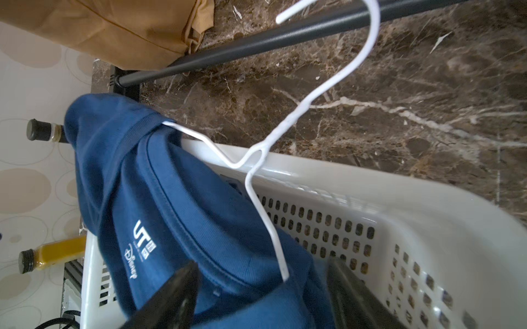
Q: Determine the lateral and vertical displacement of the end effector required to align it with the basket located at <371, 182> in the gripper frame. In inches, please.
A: It's 2.0 inches to the right and 1.6 inches up in the gripper's frame.
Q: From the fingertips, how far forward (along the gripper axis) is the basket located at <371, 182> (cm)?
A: Around 1.2 centimeters to go.
